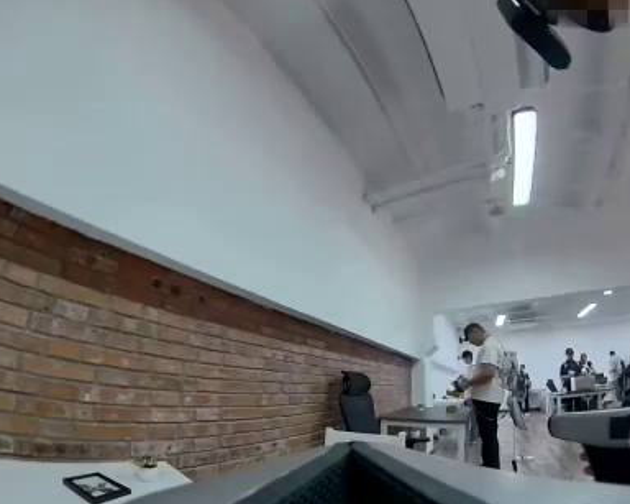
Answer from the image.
* **depth at the spot at pixel 461,247:** 11 ft
* **closer one (the spot at pixel 570,401, the spot at pixel 214,304):** The spot at pixel 214,304
* **estimated depth of the spot at pixel 145,424:** 2 ft
* **the spot at pixel 325,384 depth from viewpoint:** 5 ft
* **farther object (the spot at pixel 205,493 | the spot at pixel 401,424):** The spot at pixel 401,424
* **real distance the spot at pixel 461,247 to the spot at pixel 325,384:** 10 ft
